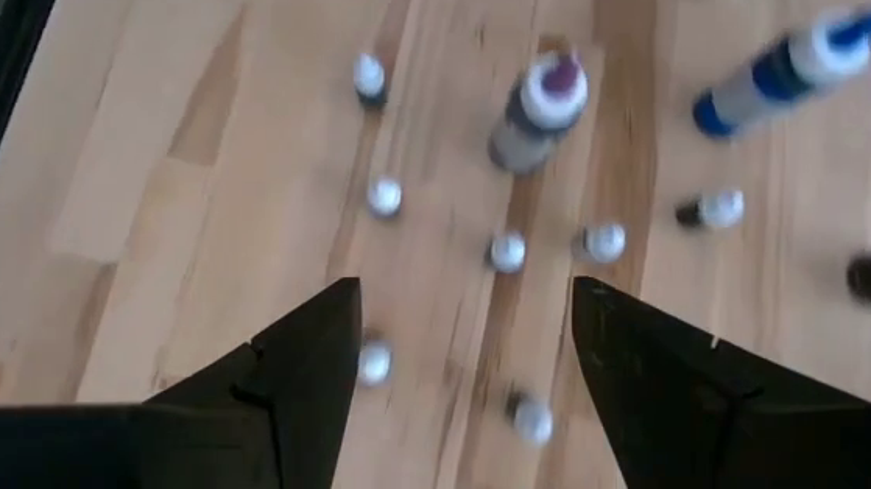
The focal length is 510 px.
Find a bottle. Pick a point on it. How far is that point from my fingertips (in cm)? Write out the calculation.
Where the fingertips would meet: at (476, 298), depth ≈ 10.9 cm
Bottle: at (818, 55), depth ≈ 23.5 cm
Ahead = object depth - fingertip depth = 23.5 - 10.9 = 12.6 cm
Right of the fingertips ≈ 17.2 cm
Down from the fingertips ≈ -9.2 cm
Straight-line distance = sqrt(ahead^2 + right^2 + down^2) = sqrt(12.6^2 + 17.2^2 + (-9.2)^2) = 23.2 cm
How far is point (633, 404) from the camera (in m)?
0.081
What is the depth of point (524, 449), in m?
0.289
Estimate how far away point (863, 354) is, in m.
0.301
